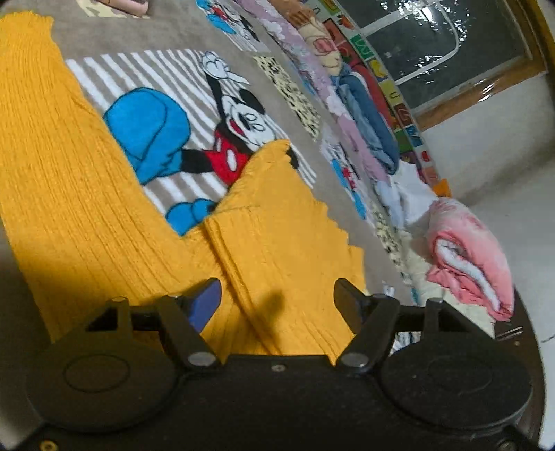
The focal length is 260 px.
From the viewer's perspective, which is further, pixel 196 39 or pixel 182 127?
pixel 196 39

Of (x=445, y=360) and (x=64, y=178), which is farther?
(x=64, y=178)

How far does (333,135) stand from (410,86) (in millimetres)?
1065

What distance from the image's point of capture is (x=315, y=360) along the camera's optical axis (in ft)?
0.20

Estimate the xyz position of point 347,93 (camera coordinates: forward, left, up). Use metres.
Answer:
(1.098, -0.325, 0.622)

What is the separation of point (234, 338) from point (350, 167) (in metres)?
0.81

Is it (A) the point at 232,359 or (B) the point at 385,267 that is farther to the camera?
(B) the point at 385,267

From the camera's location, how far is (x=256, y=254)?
20.7 cm

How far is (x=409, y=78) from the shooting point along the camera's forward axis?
1371 mm

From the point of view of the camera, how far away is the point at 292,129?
1.657ft

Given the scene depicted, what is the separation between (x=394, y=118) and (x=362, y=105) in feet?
1.79

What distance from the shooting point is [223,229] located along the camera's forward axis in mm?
181

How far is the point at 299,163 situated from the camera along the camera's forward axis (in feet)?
1.46

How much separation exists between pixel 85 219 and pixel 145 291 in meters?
0.05

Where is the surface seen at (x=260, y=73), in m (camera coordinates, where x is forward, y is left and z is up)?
(0.524, 0.043, 0.345)

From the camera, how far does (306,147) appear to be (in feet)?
1.73

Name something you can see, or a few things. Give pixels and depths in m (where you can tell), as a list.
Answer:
- sweater (271, 250): 0.227 m
- sleeve (52, 156)

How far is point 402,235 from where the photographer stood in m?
1.13
